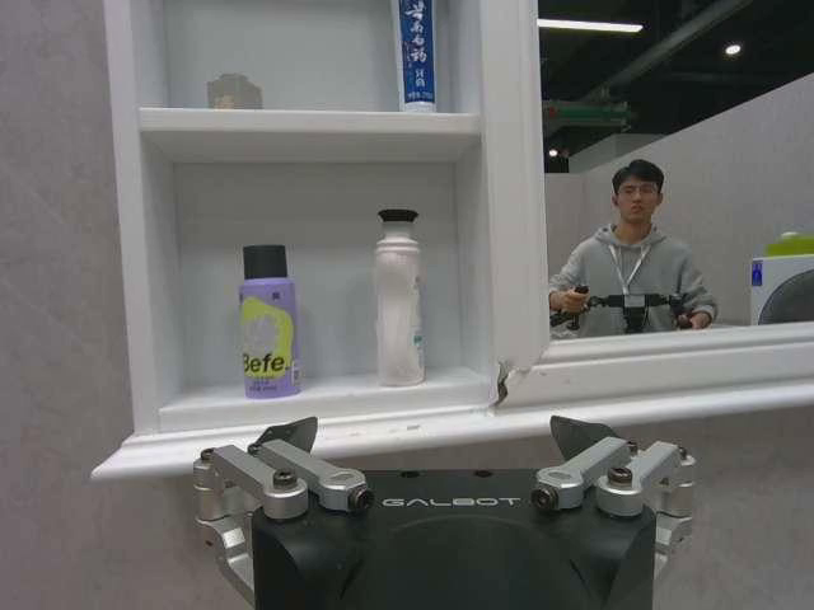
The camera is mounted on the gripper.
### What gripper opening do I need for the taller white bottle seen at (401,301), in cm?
My estimate is 3.5 centimetres.

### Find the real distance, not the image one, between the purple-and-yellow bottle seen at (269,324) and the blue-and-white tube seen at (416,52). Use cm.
25.5 centimetres

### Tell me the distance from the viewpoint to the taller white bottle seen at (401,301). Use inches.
Close to 15.7 inches.

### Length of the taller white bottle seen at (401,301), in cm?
Somewhere around 14.1 centimetres.

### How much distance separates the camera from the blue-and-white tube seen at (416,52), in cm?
Estimated at 41.6 centimetres.

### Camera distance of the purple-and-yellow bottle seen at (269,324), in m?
Around 0.378 metres.

